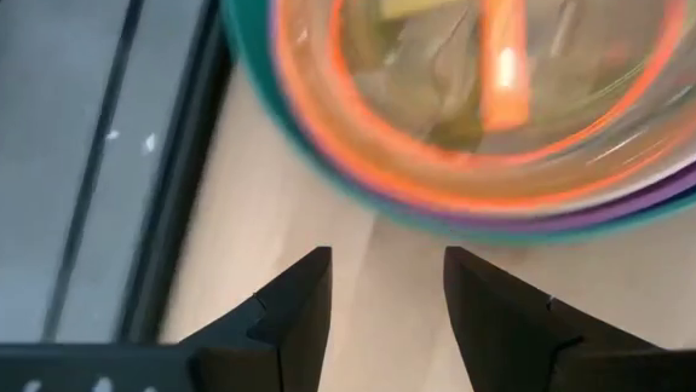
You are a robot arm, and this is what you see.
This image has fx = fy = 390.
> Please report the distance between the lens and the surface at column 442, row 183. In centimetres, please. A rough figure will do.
approximately 15 cm
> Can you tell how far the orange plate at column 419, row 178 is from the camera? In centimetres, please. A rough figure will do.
approximately 15 cm
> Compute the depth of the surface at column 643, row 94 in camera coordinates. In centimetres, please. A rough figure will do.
approximately 14 cm
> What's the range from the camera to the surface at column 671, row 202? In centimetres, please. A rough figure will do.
approximately 12 cm
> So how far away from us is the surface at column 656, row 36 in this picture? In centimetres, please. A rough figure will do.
approximately 14 cm
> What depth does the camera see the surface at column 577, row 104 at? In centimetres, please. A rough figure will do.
approximately 15 cm
